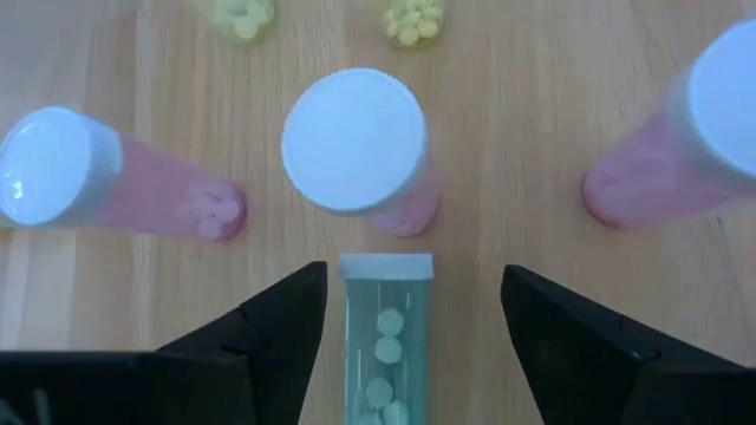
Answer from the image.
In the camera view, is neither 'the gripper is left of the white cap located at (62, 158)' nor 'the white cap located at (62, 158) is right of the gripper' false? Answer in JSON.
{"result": "no"}

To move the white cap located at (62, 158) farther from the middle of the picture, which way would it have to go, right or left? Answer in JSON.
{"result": "left"}

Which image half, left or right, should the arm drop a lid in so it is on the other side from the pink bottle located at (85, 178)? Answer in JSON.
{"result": "right"}

